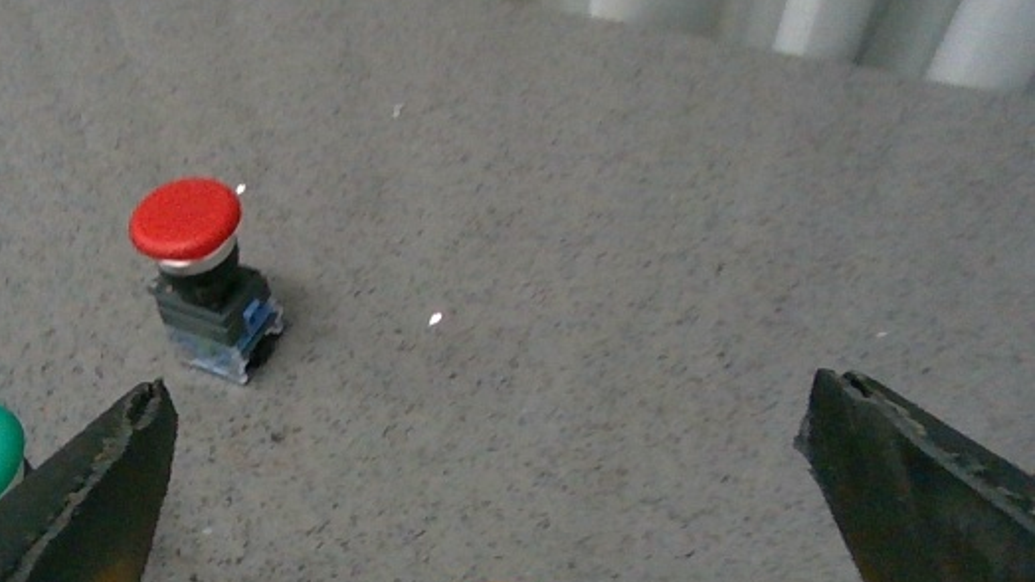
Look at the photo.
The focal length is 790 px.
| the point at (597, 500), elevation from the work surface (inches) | 0 |
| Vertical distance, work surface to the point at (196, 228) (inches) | 3 |
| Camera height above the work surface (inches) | 10 |
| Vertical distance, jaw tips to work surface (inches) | 7 |
